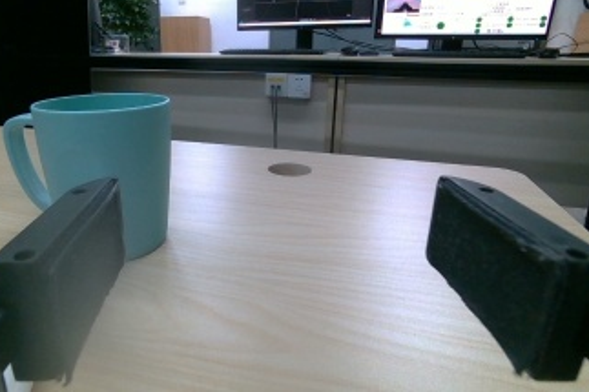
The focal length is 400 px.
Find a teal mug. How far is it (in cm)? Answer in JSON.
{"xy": [101, 132], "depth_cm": 22.2}
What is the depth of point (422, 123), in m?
1.383
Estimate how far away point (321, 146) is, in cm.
150.4
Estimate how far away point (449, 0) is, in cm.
145.0
